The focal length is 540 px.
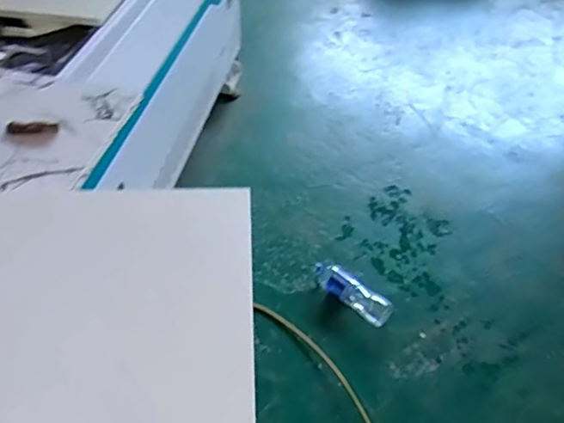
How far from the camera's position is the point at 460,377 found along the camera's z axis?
1.622 m

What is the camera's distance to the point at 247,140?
2.425 meters

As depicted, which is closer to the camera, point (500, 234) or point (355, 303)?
point (355, 303)

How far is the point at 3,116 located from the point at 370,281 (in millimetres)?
1280

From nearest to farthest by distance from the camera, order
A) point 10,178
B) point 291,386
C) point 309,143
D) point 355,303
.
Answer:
1. point 10,178
2. point 291,386
3. point 355,303
4. point 309,143

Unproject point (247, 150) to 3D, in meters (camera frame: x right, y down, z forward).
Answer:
(-0.156, -0.276, 2.421)

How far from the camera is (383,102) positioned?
2543 mm

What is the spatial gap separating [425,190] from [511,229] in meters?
0.363

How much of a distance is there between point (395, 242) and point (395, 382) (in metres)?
0.530

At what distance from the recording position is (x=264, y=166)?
6.890ft

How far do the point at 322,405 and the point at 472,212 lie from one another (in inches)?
40.51

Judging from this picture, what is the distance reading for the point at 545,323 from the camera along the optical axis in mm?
1816

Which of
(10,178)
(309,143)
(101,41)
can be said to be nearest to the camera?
(10,178)

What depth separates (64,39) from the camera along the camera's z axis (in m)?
1.234

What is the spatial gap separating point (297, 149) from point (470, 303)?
3.117ft

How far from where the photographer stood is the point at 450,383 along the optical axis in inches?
63.27

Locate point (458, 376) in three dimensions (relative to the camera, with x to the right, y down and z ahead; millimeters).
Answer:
(533, 496, 1624)

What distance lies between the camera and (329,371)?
1.602 meters

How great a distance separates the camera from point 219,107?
8.016ft

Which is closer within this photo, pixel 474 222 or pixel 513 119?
pixel 474 222

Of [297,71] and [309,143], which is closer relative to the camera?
[309,143]

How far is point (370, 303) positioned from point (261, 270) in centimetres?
38.5

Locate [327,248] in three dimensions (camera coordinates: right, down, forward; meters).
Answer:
(0.166, 0.135, 1.946)
